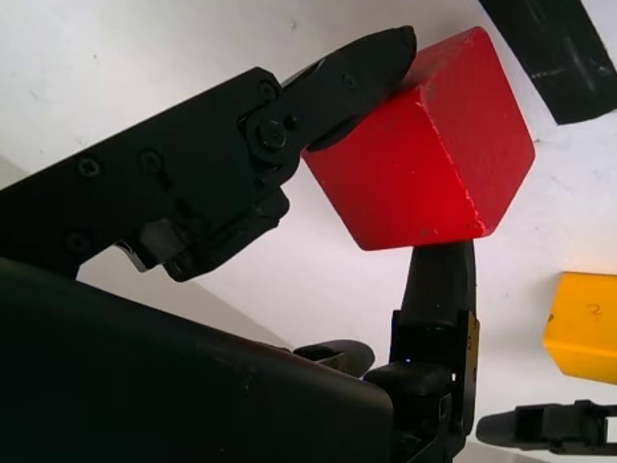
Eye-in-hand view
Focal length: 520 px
Does this frame include the yellow block? -> Yes.
distance from camera to point column 85, row 125? Use a full sentence. -> The camera is separated from point column 85, row 125 by 42.4 centimeters.
